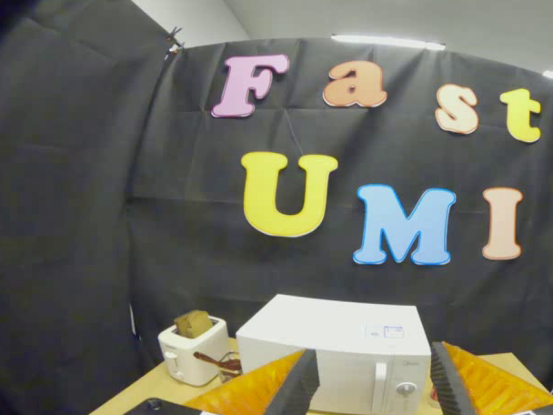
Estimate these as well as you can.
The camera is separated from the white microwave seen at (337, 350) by 52.6 centimeters.
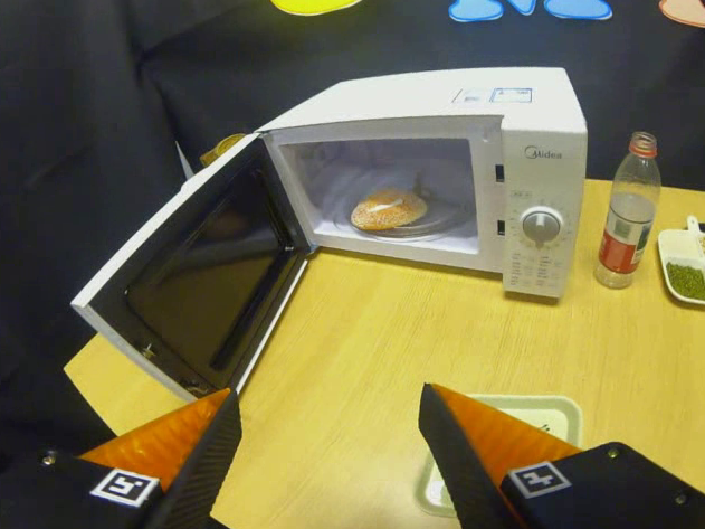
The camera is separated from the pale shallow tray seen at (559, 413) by 28.9 centimeters.
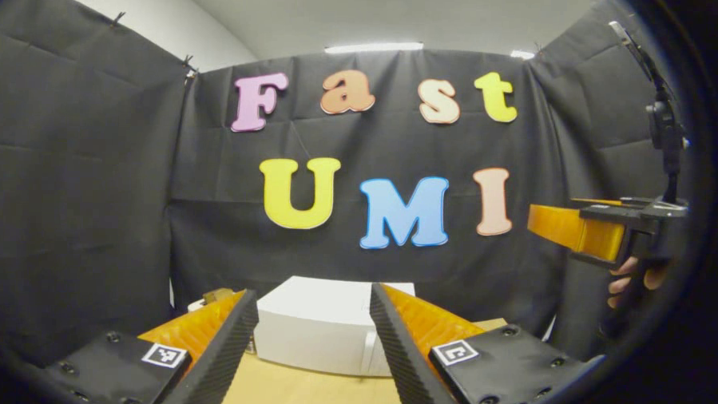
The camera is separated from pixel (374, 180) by 108.5 centimeters.
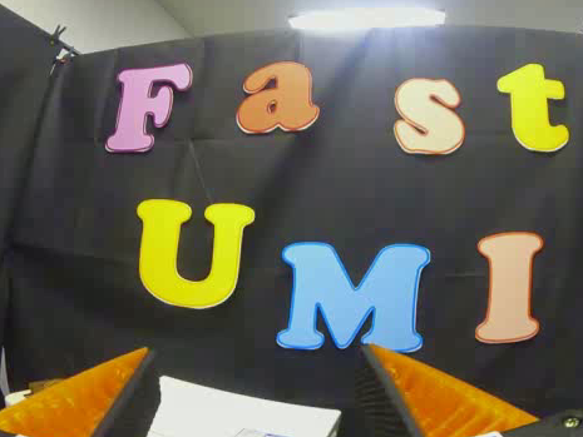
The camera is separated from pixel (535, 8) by 218.5 centimeters.
